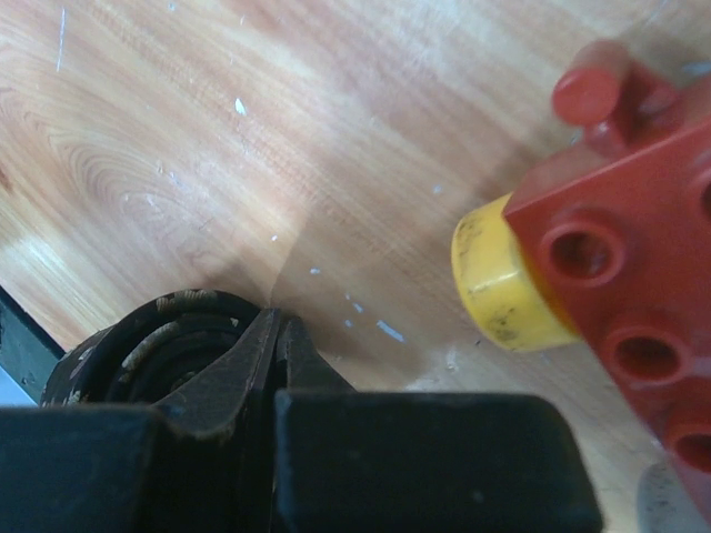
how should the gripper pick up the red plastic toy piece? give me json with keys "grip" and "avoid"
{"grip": "hold the solid body by its flat sides with gentle, even pressure", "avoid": "pulling on the small knob that sticks out at the end"}
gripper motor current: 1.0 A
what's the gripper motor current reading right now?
1.0 A
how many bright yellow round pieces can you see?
there's just one bright yellow round piece.
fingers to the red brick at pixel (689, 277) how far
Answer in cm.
10.9 centimetres
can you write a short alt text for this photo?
a black gripper over a scuffed wooden surface, next to a toy brick piece with a round part sticking out from under it.
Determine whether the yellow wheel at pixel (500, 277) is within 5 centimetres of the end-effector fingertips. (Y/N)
N
